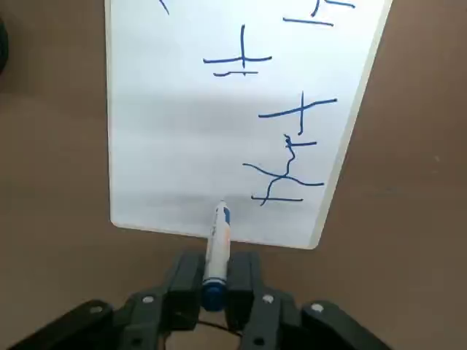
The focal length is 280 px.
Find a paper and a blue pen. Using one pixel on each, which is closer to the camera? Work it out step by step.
Paper: at (236, 95), depth ≈ 24.5 cm
Blue pen: at (217, 291), depth ≈ 12.2 cm
Depths: 12.2 < 24.5
Closer: blue pen
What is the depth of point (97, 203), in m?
0.287
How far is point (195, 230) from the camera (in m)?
0.298
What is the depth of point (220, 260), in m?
0.143
